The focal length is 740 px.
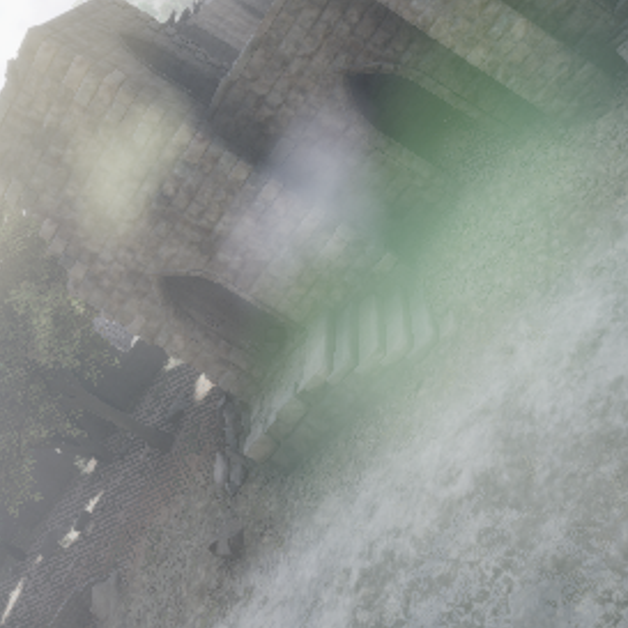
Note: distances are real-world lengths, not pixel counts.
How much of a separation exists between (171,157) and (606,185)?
931 cm

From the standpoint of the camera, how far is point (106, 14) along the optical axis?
19.0m

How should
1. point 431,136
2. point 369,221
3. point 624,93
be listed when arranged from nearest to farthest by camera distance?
point 624,93 < point 369,221 < point 431,136

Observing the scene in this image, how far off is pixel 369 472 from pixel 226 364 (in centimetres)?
539

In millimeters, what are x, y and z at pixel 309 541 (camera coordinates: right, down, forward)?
(-260, 4806, 17433)

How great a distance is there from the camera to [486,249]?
16.8 meters

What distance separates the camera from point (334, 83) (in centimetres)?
1709

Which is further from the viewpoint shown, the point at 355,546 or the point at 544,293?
the point at 355,546

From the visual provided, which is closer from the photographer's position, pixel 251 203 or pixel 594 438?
pixel 594 438

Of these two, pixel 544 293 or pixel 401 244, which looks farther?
pixel 401 244

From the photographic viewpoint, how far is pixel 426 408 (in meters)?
16.2

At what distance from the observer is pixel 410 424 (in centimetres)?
1641

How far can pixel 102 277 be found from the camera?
1917cm

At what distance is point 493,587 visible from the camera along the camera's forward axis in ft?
42.4

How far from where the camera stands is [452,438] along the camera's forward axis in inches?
600

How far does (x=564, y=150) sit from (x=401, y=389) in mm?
6171

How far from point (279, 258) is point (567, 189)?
265 inches

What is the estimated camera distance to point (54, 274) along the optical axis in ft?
70.3

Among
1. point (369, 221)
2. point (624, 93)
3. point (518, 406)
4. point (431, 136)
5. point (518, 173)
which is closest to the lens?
point (518, 406)

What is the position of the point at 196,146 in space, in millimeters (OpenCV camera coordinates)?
(-2811, -4010, 16904)

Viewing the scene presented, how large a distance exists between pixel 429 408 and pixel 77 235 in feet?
31.3

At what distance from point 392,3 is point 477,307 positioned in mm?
6582

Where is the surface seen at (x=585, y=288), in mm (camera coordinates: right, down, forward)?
(4732, -593, 14191)
